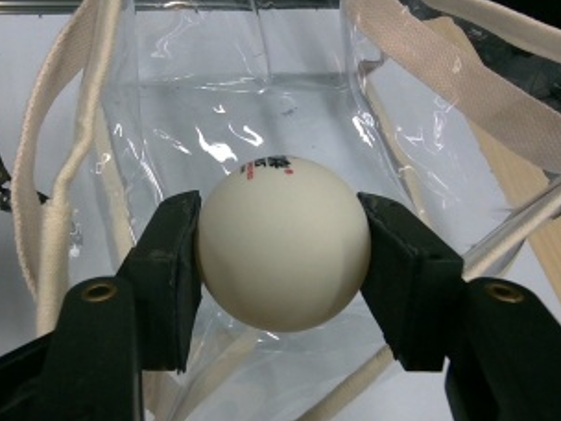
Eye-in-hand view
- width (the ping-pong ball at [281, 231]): 1.5 inches
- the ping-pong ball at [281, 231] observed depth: 3.2 inches
